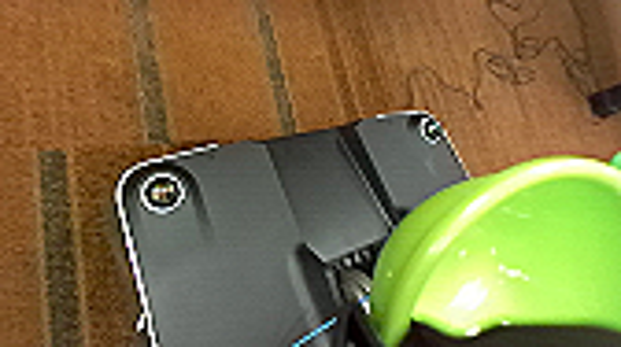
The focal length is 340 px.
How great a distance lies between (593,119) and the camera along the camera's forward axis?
1.808 metres

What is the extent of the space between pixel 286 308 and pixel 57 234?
1.533 ft

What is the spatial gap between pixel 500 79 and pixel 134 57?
1.440 m

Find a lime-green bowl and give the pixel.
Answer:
[504, 249]

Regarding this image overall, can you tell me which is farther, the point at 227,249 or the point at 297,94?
the point at 297,94

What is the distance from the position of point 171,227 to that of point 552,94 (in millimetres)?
1916

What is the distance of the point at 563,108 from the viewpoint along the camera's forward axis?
168.4 centimetres

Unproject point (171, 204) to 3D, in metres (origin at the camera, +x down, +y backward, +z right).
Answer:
(0.042, -0.453, -0.187)

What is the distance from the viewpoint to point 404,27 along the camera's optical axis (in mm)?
1261

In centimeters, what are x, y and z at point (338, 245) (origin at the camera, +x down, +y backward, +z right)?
(11.8, -55.0, 4.5)

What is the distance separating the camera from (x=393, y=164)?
638 mm

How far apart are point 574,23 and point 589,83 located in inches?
16.70

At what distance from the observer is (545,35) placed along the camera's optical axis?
1814 mm

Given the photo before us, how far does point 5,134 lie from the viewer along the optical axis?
625 millimetres

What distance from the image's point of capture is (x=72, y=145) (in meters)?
0.666

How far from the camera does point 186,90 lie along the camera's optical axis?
0.801 m

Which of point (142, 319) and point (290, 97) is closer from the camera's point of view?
point (142, 319)

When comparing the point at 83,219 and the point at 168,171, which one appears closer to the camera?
the point at 168,171
